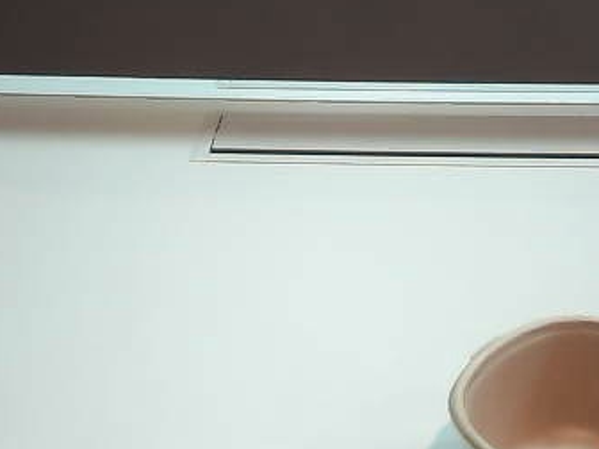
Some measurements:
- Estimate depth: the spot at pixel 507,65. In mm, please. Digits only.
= 728
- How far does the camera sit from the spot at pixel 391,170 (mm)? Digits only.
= 617
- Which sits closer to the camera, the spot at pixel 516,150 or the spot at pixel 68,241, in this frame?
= spot at pixel 68,241
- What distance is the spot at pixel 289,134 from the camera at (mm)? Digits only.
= 684
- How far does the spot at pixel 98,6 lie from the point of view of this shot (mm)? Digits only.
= 719
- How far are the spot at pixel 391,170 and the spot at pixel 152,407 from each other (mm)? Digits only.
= 313
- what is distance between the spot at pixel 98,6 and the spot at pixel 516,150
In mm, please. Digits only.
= 377
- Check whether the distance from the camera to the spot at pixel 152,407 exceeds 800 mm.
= Nope
